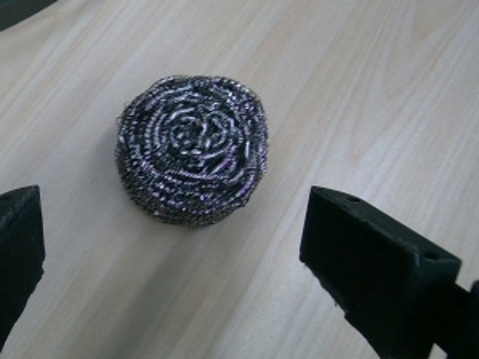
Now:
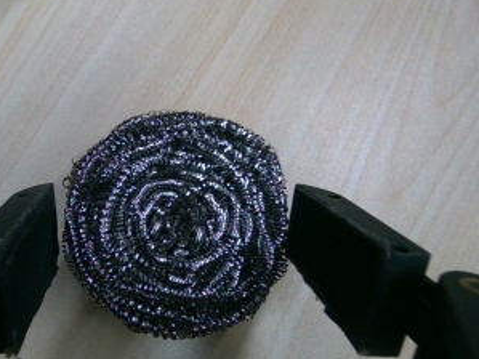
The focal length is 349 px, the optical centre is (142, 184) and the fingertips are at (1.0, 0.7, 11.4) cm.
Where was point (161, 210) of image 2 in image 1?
[184, 126]
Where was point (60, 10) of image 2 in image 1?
[113, 22]
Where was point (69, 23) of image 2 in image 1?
[119, 30]
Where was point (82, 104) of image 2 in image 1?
[126, 84]
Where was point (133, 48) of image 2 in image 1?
[165, 49]
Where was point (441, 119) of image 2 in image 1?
[390, 107]
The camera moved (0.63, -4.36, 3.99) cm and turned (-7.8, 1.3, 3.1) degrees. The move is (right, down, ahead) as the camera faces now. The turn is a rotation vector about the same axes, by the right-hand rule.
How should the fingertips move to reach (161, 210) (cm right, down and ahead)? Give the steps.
In image 1: (184, 126)
Lens distortion: small
With the camera's turn undone = (184, 126) rotated by (7.8, -1.3, -3.1) degrees = (173, 74)
Parallax in y = 74 − 210 = -136 px
Pixels from centre = 74 − 184 = -110 px
Depth = (focal length × move down − pixels from centre × move ahead) ÷ parallax = (349 × (-4.36) − (-110) × 3.99) ÷ (-136) = (-1521.64 − (-438.9)) ÷ (-136) = -1082.74 ÷ (-136) = 8.0 cm
Right of the camera = (x − centre x) × depth ÷ focal length = (161 − 142) × 8.0 ÷ 349 = 0.4 cm
Down from the camera = (y − centre y) × depth ÷ focal length = (210 − 184) × 8.0 ÷ 349 = 0.6 cm
From the fingertips = (right, down, depth) − fingertips = (0.4, 0.6, 8.0) − (1.0, 0.7, 11.4) = (-0.6, -0.1, -3.4) cm
Between the fingers? maybe
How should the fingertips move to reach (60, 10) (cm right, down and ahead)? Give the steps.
In image 1: (113, 22)
Lens distortion: small
With the camera's turn undone = (113, 22) rotated by (7.8, -1.3, -3.1) degrees = (92, -38)
Parallax in y = -38 − 10 = -48 px
Pixels from centre = -38 − 184 = -222 px
Depth = (focal length × move down − pixels from centre × move ahead) ÷ parallax = (349 × (-4.36) − (-222) × 3.99) ÷ (-48) = (-1521.64 − (-885.78)) ÷ (-48) = -635.86 ÷ (-48) = 13.2 cm
Right of the camera = (x − centre x) × depth ÷ focal length = (60 − 142) × 13.2 ÷ 349 = -3.1 cm
Down from the camera = (y − centre y) × depth ÷ focal length = (10 − 184) × 13.2 ÷ 349 = -6.6 cm
From the fingertips = (right, down, depth) − fingertips = (-3.1, -6.6, 13.2) − (1.0, 0.7, 11.4) = (-4.1, -7.3, 1.8) cm
Between the fingers? no
